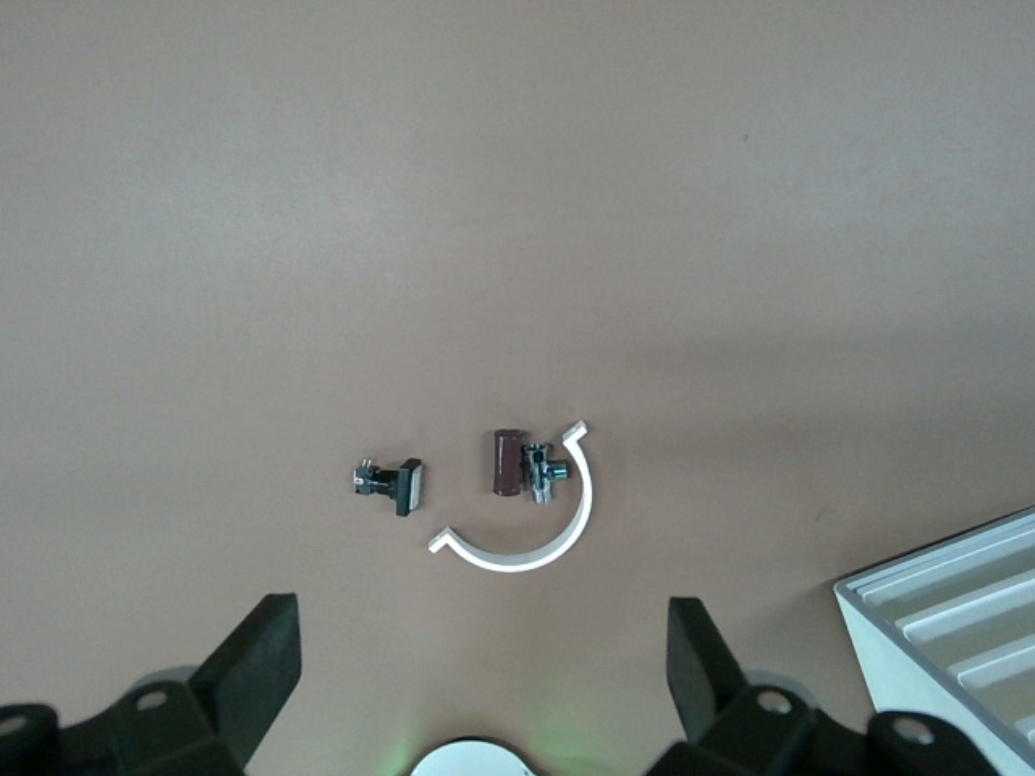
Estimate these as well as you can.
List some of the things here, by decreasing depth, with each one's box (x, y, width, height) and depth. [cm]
1. white curved plastic part: [429, 420, 165, 152], 63.3 cm
2. metal pipe fitting: [524, 443, 45, 61], 61.2 cm
3. dark brown cylinder: [493, 428, 33, 68], 60.4 cm
4. white plastic tray: [834, 508, 201, 268], 56.7 cm

